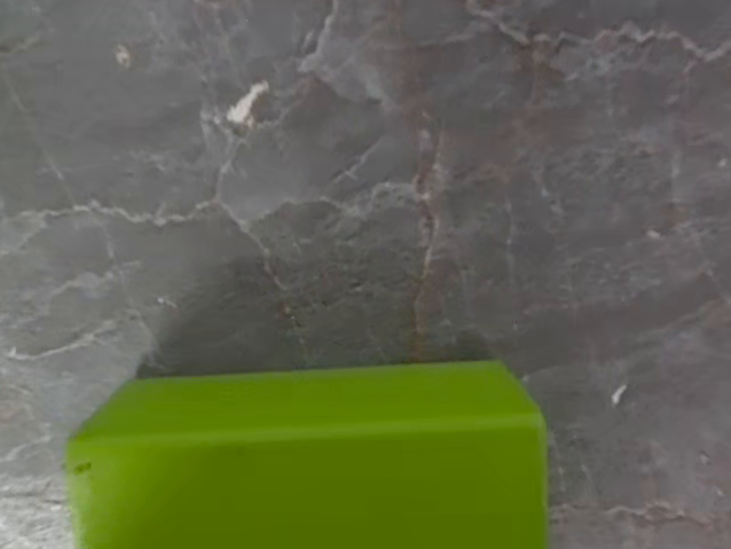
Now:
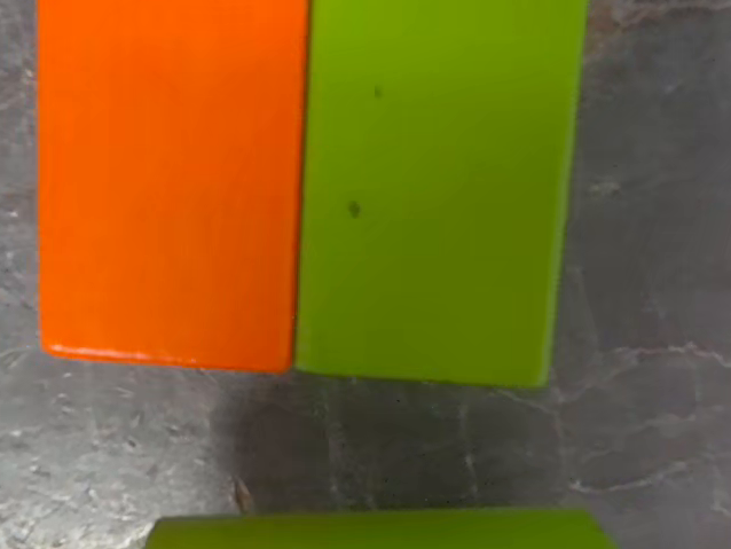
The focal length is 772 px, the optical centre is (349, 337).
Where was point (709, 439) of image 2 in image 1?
[130, 296]
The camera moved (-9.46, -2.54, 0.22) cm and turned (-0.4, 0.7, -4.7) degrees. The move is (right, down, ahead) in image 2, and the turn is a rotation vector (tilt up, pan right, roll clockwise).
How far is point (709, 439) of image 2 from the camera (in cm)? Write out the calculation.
Match in image 1: (130, 296)
Lens distortion: small
With the camera's turn undone = (130, 296) rotated by (0.4, -0.7, 4.7) degrees = (124, 272)
Shift in x = 124 - 709 = -585 px
Pixels from centre = 124 - 349 = -225 px
Depth = (focal length * move right - pixels from centre * move ahead) / shift = (772 * (-9.46) - (-225) * 0.22) / (-585) = (-7303.12 - (-49.5)) / (-585) = -7253.62 / (-585) = 12.4 cm
